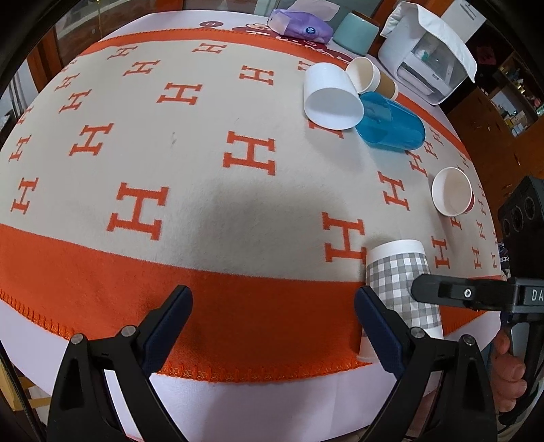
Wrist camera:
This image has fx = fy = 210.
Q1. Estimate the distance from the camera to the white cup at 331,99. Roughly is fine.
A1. 178 millimeters

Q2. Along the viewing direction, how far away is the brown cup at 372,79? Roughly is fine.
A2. 227 millimeters

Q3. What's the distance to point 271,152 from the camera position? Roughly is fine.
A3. 182 millimeters

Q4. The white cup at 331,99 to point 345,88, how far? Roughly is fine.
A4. 19 millimeters

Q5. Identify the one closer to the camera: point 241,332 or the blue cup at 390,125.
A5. Point 241,332

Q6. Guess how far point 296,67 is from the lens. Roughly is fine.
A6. 259 millimeters

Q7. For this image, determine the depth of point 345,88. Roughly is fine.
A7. 167 millimeters

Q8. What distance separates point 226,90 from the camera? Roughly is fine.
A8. 197 millimeters

